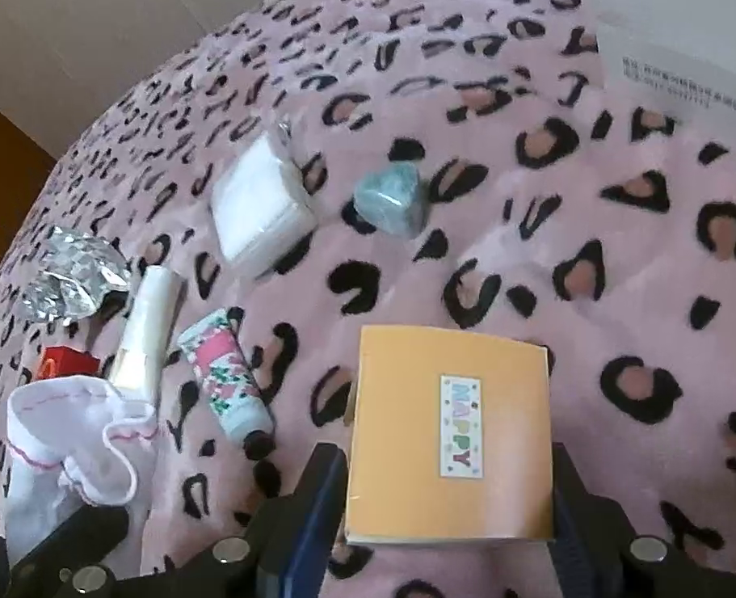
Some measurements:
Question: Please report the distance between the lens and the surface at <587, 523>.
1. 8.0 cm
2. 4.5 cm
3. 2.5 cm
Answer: 1.

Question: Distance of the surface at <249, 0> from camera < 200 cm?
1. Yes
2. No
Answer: 1.

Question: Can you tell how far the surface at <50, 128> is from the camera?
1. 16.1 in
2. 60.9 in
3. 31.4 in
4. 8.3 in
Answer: 2.

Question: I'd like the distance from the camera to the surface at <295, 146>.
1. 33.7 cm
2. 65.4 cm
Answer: 1.

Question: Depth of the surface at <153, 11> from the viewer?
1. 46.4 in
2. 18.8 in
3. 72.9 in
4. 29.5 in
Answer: 1.

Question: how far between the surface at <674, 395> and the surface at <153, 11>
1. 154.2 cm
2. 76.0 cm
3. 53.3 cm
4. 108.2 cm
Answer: 1.

